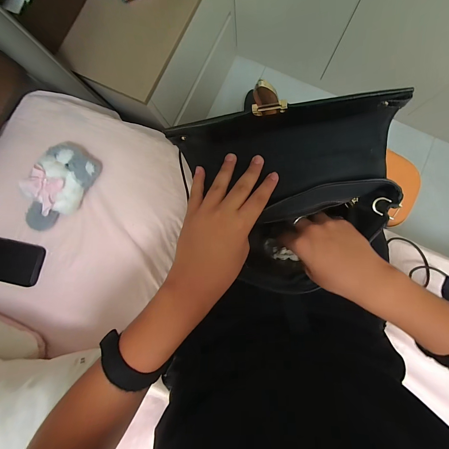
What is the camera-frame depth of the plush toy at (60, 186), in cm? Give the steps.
Opposite edges: (86, 150), (27, 225)
Actual span across the line of sight: about 18.8 cm
Span in pixels = sqrt((86 - 27)^2 + (225 - 150)^2) = 95 px
Focal length: about 250 px
Distance from the camera = focal length * actual span / span in pixels = 250 * 18.8 / 95 = 49.5 cm
